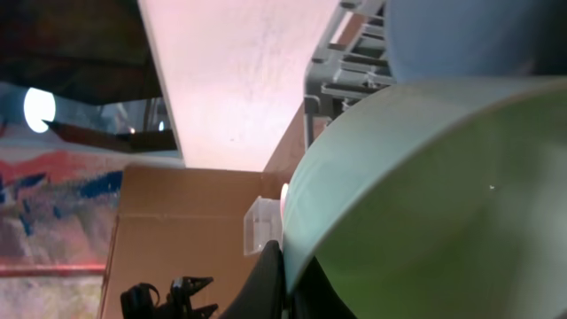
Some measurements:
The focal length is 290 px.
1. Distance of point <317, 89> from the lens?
16.4 in
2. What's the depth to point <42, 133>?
44.0 in
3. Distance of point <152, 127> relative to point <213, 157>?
10.6 in
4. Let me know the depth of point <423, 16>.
6.7 in
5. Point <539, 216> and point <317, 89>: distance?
12.7 in
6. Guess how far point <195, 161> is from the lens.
49.1 in
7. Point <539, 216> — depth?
4.9 in
